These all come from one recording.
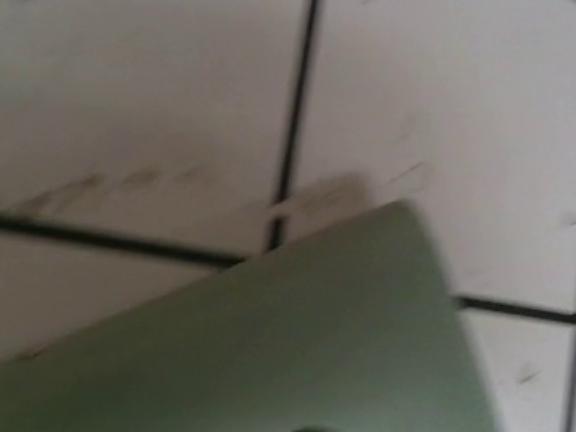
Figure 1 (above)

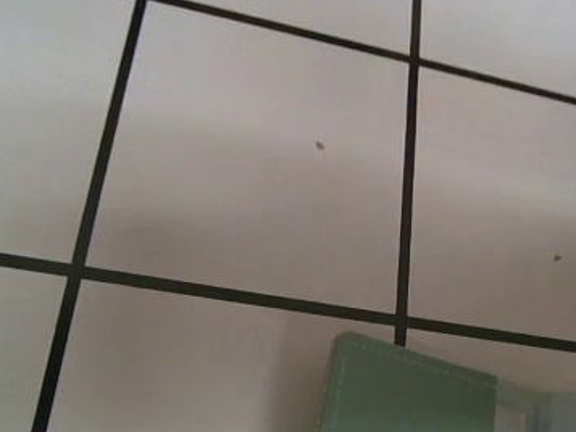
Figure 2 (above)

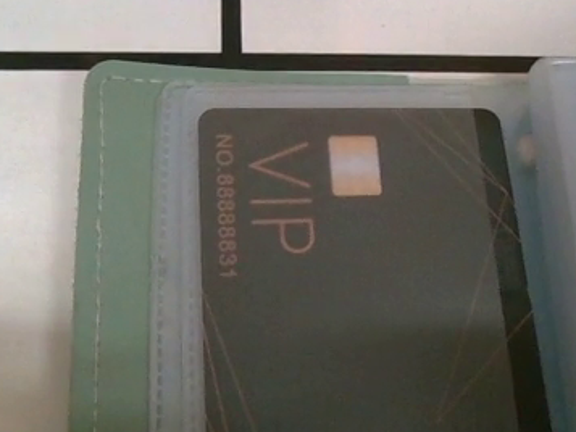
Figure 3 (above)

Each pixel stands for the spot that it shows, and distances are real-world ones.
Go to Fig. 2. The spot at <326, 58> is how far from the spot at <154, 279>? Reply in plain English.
Estimated: 10.1 cm.
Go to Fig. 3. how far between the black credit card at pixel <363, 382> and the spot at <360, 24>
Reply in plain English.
About 7.2 cm, straight-line.
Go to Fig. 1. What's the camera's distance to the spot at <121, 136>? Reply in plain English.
Approximately 14.5 cm.
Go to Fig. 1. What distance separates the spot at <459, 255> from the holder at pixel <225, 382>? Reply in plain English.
Just about 7.7 cm.
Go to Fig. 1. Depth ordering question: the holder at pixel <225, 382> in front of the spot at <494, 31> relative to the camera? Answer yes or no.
yes
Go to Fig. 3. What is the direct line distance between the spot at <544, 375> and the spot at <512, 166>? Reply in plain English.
Just about 3.6 cm.
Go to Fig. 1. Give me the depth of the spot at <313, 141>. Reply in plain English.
16.1 cm, roughly.
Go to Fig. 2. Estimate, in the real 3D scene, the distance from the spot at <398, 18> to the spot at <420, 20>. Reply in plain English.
Estimated: 1.0 cm.
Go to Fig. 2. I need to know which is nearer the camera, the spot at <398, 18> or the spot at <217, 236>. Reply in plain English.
The spot at <217, 236> is nearer the lens.
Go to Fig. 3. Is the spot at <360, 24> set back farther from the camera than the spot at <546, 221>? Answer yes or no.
yes
